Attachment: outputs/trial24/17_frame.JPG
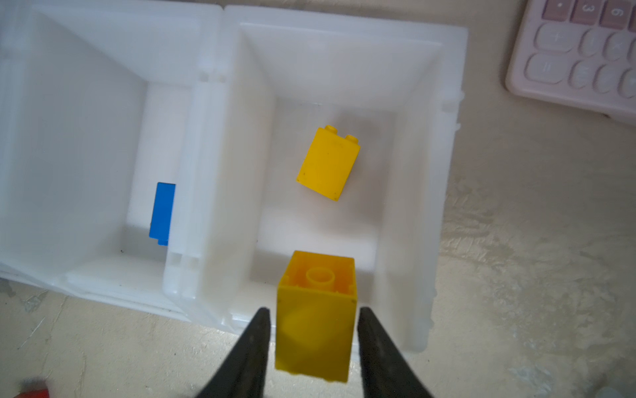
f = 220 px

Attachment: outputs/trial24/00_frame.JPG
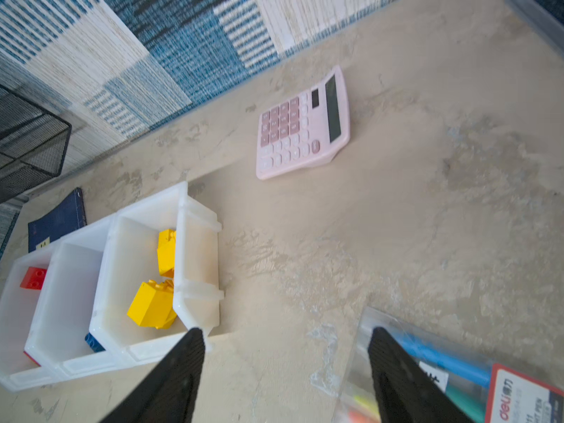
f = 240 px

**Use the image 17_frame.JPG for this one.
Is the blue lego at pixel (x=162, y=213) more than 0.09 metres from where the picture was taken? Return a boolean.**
True

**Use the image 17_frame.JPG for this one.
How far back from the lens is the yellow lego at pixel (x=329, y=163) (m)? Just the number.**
0.151

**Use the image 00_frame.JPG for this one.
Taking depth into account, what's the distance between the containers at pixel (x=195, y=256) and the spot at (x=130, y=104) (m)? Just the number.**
0.413

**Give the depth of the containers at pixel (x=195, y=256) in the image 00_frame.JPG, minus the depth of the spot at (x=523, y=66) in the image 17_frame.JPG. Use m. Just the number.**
0.122

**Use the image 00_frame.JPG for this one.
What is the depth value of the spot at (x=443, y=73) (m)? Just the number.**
0.295

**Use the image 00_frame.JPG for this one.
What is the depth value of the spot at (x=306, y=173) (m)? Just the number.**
0.327

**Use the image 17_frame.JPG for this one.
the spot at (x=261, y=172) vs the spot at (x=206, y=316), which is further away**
spot at (x=261, y=172)

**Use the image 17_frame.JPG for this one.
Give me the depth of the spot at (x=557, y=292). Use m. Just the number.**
0.168

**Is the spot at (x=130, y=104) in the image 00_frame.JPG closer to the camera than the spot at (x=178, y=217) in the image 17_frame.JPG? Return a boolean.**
False

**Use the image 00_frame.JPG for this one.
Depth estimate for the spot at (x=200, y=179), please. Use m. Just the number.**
0.411

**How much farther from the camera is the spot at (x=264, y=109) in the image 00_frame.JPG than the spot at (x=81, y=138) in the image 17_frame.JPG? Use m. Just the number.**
0.250

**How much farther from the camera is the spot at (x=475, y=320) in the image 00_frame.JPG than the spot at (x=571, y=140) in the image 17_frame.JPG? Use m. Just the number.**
0.031

